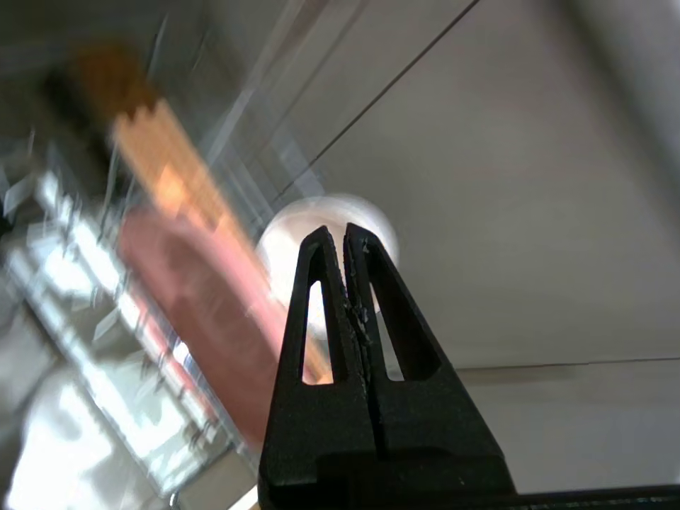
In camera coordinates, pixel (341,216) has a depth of 15.6 inches.
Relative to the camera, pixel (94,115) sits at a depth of 14.9 inches.
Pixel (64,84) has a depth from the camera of 14.9 inches.
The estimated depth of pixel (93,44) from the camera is 14.8 inches.
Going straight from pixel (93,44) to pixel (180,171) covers 5.0 inches.
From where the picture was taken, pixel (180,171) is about 15.1 inches away.
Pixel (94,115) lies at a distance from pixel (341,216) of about 8.9 inches.
